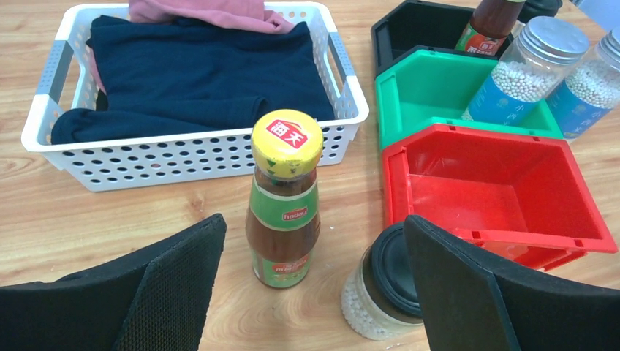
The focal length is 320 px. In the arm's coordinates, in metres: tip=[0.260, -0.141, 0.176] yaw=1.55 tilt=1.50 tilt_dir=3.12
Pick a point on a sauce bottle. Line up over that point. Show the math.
Sauce bottle: at (283, 219)
Where the gripper would land: (297, 306)
Offset right in the picture ≈ -0.014 m
Offset up in the picture ≈ 0.011 m
Picture right, in the arm's axes = (cos(yaw), sin(yaw)) = (cos(1.55), sin(1.55)) = (0.021, 1.000)
Picture up, in the arm's axes = (-sin(yaw), cos(yaw)) = (-1.000, 0.021)
Move = offset right * picture right + offset up * picture up = -0.014 * (0.021, 1.000) + 0.011 * (-1.000, 0.021) = (-0.011, -0.014) m
Goal = tip + move = (0.260, -0.141) + (-0.011, -0.014) = (0.249, -0.155) m
Length of the move = sqrt((-0.011)^2 + (-0.014)^2) = 0.018 m
Lined up to begin with (within 0.02 m)? 0.018 < 0.02, so yes
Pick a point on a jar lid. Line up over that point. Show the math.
Jar lid: at (552, 38)
Where the gripper would land: (297, 306)
Offset right in the picture ≈ 0.214 m
Offset up in the picture ≈ 0.203 m
Picture right, in the arm's axes = (cos(yaw), sin(yaw)) = (cos(1.55), sin(1.55)) = (0.021, 1.000)
Picture up, in the arm's axes = (-sin(yaw), cos(yaw)) = (-1.000, 0.021)
Move = offset right * picture right + offset up * picture up = 0.214 * (0.021, 1.000) + 0.203 * (-1.000, 0.021) = (-0.199, 0.218) m
Goal = tip + move = (0.260, -0.141) + (-0.199, 0.218) = (0.061, 0.077) m
Length of the move = sqrt((-0.199)^2 + 0.218^2) = 0.295 m
Lined up to begin with (within 0.02 m)? 0.295 >= 0.02, so no
